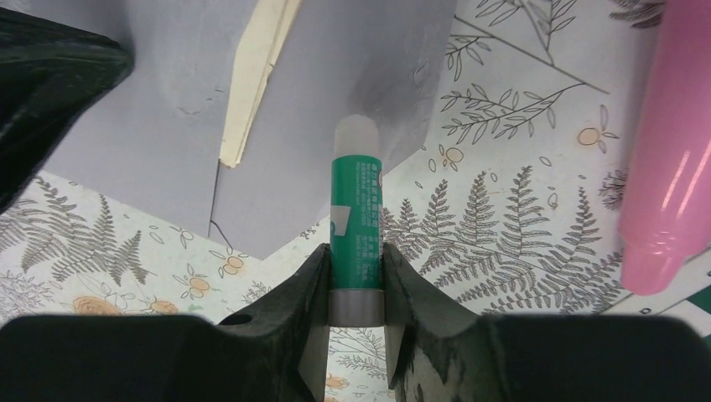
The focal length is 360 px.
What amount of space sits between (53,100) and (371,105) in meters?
0.117

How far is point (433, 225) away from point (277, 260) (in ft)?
0.308

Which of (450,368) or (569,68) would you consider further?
(569,68)

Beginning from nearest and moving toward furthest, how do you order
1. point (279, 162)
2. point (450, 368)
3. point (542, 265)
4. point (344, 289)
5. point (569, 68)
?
point (450, 368), point (344, 289), point (569, 68), point (279, 162), point (542, 265)

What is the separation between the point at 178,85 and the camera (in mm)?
159

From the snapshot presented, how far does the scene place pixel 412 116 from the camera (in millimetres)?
156

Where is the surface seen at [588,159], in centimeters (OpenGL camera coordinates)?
(10.1, 2.0, -15.9)

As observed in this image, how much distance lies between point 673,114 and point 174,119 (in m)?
0.199

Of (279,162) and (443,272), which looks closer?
(279,162)

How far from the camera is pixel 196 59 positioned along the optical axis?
151 mm

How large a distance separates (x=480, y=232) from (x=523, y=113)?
2.55 inches

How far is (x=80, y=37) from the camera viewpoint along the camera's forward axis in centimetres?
13.0

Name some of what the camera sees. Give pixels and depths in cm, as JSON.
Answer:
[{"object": "envelope", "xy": [159, 126], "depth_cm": 17.2}, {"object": "green glue stick", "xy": [356, 201], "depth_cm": 12.8}]

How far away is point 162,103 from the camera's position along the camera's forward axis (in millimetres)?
165

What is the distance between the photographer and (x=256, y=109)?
0.530ft

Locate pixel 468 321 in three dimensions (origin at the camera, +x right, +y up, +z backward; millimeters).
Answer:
(21, -23, -70)

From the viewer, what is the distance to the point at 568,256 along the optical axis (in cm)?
19.1

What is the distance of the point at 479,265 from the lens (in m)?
0.201
